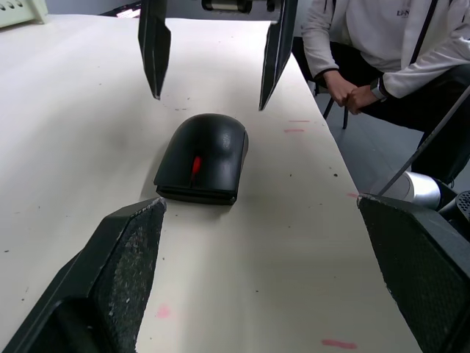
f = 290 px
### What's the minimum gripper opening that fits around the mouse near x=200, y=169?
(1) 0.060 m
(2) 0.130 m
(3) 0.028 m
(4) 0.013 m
(1) 0.060 m

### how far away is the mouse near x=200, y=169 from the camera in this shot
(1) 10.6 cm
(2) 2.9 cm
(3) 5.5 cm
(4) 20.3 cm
(4) 20.3 cm

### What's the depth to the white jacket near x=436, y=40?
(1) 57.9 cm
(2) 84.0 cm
(2) 84.0 cm

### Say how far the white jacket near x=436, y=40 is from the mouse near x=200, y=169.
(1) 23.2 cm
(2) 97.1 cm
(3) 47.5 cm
(2) 97.1 cm

